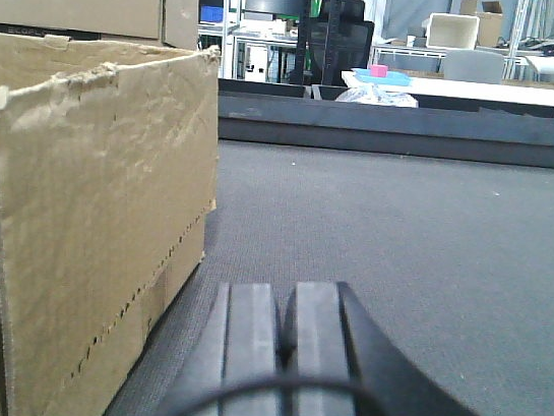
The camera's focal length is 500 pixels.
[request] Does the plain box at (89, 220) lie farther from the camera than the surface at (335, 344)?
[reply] yes
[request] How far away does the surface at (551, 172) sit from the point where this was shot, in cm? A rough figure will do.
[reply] about 87 cm
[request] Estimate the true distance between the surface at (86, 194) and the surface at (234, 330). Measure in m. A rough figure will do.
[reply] about 0.16 m
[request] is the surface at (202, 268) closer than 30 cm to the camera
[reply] no
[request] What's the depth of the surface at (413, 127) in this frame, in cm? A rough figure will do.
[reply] about 88 cm
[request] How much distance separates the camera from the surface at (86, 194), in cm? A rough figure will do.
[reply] about 23 cm
